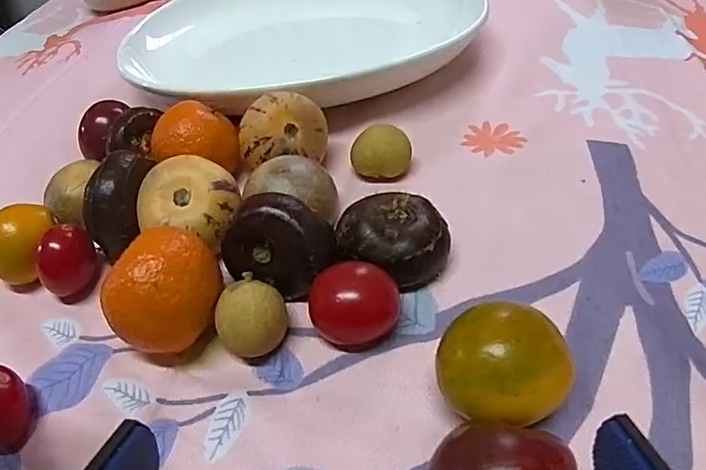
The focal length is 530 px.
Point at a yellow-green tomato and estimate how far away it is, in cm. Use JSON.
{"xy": [505, 364], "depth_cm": 14.0}
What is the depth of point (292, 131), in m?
0.231
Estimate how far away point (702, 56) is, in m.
0.309
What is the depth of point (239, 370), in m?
0.180
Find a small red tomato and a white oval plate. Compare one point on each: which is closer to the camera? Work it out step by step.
Small red tomato: at (353, 299), depth ~ 17.3 cm
White oval plate: at (330, 30), depth ~ 35.5 cm
Depths: 17.3 < 35.5
Answer: small red tomato
